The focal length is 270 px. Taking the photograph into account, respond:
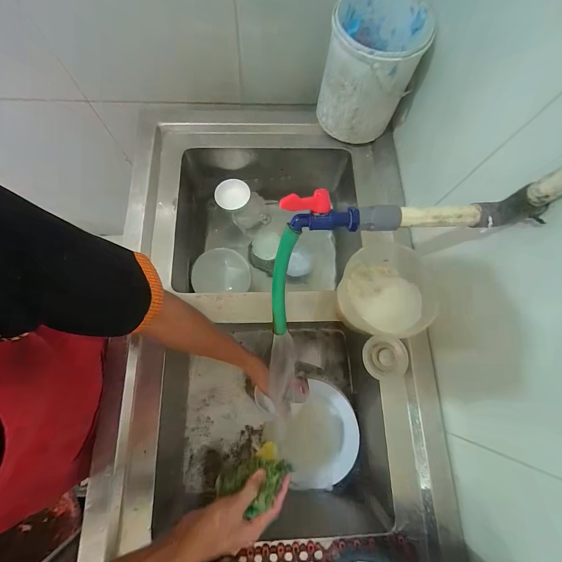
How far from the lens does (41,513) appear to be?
68.2 centimetres

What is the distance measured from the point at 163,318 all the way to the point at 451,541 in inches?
22.06

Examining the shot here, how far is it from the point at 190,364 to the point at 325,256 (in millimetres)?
457

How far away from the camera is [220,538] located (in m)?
0.32

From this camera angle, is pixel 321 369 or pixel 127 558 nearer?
pixel 127 558

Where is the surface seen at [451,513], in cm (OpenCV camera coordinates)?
(27.7, 37.7, 43.1)

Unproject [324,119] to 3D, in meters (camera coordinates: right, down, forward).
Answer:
(0.102, -0.384, 0.633)

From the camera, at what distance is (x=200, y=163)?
0.67m

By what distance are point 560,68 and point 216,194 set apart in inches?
25.47

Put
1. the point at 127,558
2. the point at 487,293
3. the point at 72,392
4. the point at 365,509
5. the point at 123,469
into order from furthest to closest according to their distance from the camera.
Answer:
the point at 365,509 → the point at 123,469 → the point at 487,293 → the point at 72,392 → the point at 127,558

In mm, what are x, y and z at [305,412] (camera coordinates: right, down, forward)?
(60, 324, 657)

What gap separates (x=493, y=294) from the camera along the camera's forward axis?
1.315 ft

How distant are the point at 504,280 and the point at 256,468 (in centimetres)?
44.9

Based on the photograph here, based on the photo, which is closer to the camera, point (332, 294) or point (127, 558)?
point (127, 558)

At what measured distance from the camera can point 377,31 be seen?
0.56m

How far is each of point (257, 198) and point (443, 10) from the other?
1.695ft

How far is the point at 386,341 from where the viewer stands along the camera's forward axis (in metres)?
0.51

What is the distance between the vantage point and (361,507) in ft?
1.80

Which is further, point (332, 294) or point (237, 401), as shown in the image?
point (237, 401)

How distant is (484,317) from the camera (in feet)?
1.34

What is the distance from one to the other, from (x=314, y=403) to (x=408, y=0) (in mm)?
865

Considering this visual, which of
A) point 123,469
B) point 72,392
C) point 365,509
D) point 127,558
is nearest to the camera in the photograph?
point 127,558

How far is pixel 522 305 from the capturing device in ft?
1.27
